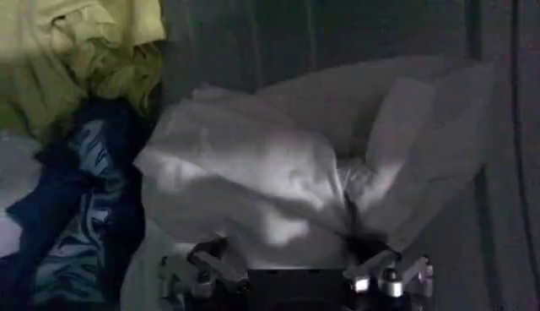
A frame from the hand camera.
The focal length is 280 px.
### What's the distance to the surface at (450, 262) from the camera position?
around 21.1 cm

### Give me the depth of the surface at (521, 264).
around 19.7 cm

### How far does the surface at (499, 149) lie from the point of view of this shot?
around 20.2 cm

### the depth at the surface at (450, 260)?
around 21.2 cm

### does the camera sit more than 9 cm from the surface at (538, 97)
yes

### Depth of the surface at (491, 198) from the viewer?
around 20.4 cm

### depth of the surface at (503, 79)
around 20.2 cm

